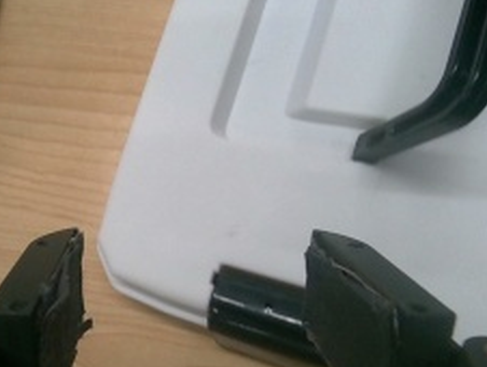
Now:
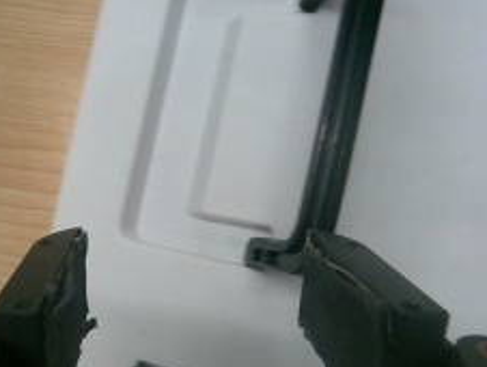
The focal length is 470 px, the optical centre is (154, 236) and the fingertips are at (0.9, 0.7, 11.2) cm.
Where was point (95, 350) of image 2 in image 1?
[171, 256]
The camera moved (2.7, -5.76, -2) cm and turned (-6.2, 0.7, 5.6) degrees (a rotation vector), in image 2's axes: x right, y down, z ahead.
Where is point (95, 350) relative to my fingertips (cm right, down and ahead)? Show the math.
Same point in image 1: (171, 256)
Lens distortion: small
With the camera's turn undone = (171, 256) rotated by (6.2, -0.7, -5.6) degrees = (165, 204)
Disparity in y = 204 - 350 = -146 px
Pixels from centre = 204 - 236 = -32 px
Depth = (focal length * move down - pixels from centre * move ahead) / disparity = (470 * (-5.76) - (-32) * (-2)) / (-146) = (-2707.2 - 64) / (-146) = -2771.2 / (-146) = 19.0 cm
Right of the camera = (x - centre x) * depth / focal length = (95 - 154) * 19.0 / 470 = -2.4 cm
Down from the camera = (y - centre y) * depth / focal length = (350 - 236) * 19.0 / 470 = 4.6 cm
Offset = (right, down, depth) - fingertips = (-2.4, 4.6, 19.0) - (0.9, 0.7, 11.2) = (-3.3, 3.9, 7.8) cm
If I closed now, would that point be between the fingertips? no
